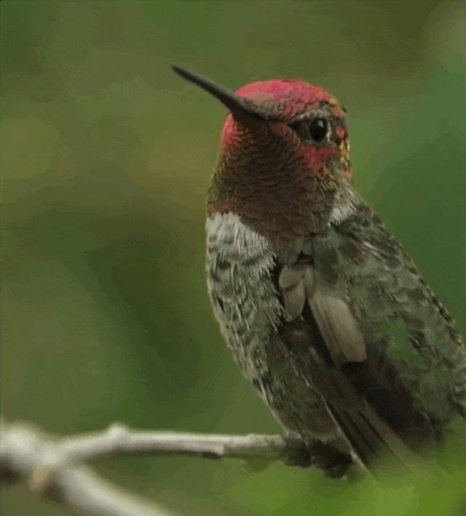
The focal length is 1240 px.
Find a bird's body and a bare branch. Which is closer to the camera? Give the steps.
Bird's body: pixel (321, 283), depth ≈ 19.6 cm
Bare branch: pixel (167, 446), depth ≈ 17.4 cm
Compare the depths: 17.4 < 19.6
Closer to the camera: bare branch
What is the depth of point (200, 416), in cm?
25.3
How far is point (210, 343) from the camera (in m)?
0.258
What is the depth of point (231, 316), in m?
0.201
